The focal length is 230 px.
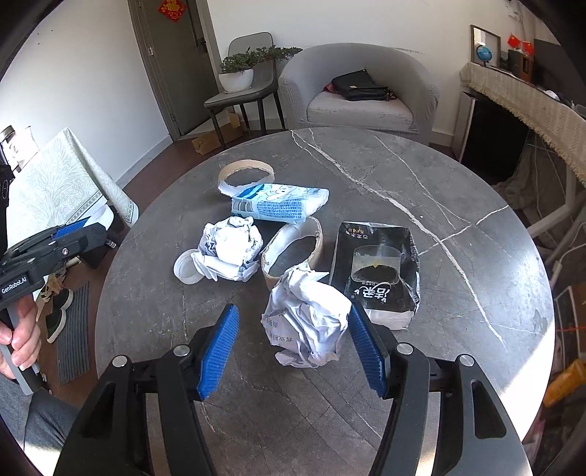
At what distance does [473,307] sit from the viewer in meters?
0.123

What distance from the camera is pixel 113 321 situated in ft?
0.510

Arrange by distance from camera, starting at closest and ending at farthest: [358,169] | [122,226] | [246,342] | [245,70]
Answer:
1. [246,342]
2. [358,169]
3. [245,70]
4. [122,226]

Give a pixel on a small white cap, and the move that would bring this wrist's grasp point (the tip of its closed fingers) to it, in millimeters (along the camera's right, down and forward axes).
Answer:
(186, 266), offset (-95, -19, 55)

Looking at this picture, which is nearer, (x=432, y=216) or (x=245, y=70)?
(x=432, y=216)

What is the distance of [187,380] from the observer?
0.201 feet

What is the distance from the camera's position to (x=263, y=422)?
102mm

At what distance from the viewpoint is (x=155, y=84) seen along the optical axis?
1.456m

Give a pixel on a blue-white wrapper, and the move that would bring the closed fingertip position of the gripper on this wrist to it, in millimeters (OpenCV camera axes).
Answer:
[279, 207], offset (-10, -65, 36)

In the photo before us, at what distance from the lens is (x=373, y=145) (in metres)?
0.278

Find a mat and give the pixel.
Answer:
(69,329)

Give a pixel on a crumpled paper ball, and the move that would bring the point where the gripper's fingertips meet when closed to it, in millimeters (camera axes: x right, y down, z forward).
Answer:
(306, 320), offset (5, -2, -27)

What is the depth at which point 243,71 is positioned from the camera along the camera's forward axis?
98.6 cm

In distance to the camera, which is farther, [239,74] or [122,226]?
[122,226]

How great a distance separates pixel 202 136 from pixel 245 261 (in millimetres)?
1843

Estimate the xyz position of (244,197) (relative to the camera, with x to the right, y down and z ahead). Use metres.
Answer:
(-0.042, -0.043, 0.189)

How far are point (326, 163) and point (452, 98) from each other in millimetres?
1512

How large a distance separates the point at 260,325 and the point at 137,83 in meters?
2.423

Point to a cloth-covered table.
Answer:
[55, 186]

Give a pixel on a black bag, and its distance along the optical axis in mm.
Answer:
(377, 271), 131 mm

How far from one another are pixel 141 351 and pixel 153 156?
7.571 feet

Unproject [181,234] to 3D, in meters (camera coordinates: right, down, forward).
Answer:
(-0.116, -0.013, 0.214)

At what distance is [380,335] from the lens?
0.083 metres
